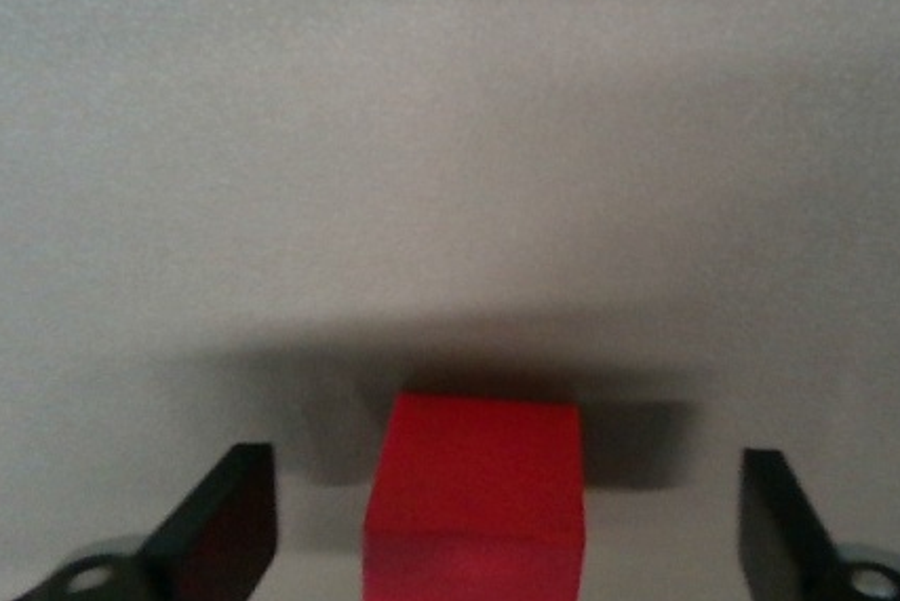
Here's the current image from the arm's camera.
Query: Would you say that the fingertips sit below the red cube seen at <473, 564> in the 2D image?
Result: no
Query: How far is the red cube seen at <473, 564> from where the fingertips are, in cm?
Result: 3.8 centimetres
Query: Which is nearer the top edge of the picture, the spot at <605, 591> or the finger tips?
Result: the finger tips
